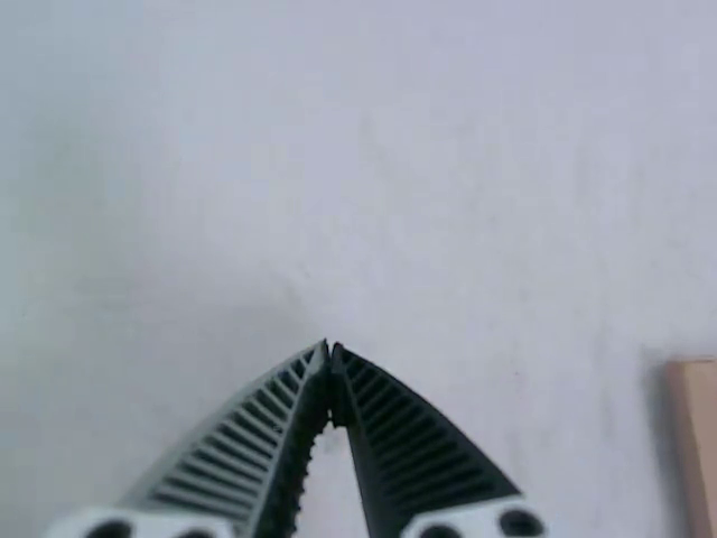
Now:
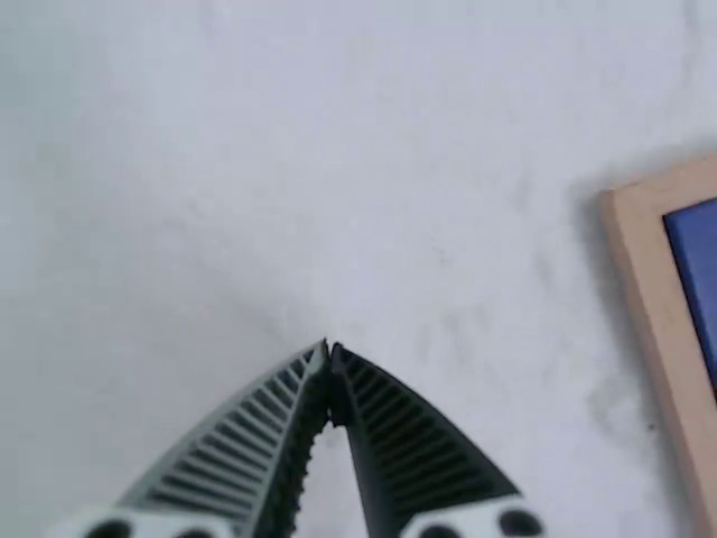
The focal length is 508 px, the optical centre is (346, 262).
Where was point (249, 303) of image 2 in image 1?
hidden
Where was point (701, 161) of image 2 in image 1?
out of view
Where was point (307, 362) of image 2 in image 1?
on the gripper
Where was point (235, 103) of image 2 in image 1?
[363, 209]
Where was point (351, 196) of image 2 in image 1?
[438, 307]
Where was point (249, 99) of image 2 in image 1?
[375, 208]
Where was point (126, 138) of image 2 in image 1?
[264, 212]
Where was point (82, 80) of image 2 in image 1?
[246, 160]
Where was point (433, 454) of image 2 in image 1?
on the gripper
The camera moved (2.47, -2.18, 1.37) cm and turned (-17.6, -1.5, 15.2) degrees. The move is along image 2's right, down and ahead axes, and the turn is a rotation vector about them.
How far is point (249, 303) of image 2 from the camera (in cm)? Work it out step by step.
Match in image 1: hidden, so can't triangulate
Depth by eye ≈ 13.1 cm
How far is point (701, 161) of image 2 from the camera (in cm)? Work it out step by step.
Match in image 1: out of view, so can't triangulate
Depth by eye ≈ 11.3 cm
